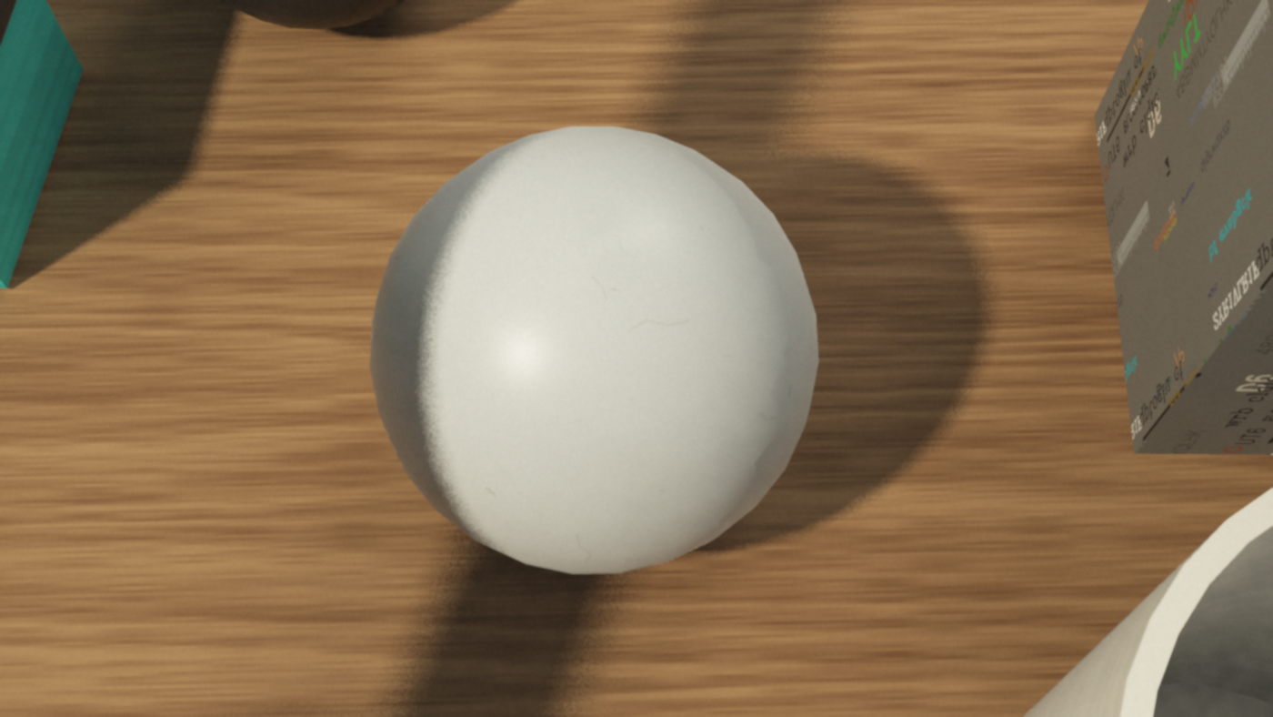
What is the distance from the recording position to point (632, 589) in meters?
0.273

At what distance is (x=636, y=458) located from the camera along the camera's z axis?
0.224m

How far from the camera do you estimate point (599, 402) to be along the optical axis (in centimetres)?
22.1

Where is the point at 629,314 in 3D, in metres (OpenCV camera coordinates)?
(-0.001, -0.006, 0.221)

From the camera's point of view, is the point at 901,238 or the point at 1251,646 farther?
the point at 901,238

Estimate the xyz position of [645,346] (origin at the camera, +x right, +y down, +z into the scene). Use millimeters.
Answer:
(1, -2, 221)

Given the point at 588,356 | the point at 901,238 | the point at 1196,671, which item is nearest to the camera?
the point at 588,356

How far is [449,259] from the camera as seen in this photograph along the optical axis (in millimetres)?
229

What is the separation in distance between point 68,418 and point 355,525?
2.09 inches

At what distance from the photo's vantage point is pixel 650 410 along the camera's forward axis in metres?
0.222

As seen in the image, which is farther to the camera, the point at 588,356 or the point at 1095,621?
the point at 1095,621

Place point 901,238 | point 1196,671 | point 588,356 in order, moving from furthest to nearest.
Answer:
point 901,238 → point 1196,671 → point 588,356

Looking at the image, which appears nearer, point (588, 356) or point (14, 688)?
point (588, 356)

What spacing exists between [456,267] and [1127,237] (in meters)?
0.123

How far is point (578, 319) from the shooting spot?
0.722 feet

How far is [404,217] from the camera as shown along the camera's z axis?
0.300 metres

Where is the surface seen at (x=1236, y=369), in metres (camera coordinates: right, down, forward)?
(0.089, 0.002, 0.249)

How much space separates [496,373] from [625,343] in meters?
0.018

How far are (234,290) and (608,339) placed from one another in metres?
0.100

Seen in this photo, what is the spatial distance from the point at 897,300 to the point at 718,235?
73mm

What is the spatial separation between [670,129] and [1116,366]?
0.089m

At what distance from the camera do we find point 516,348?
221 millimetres

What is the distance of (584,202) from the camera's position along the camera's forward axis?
0.743 feet
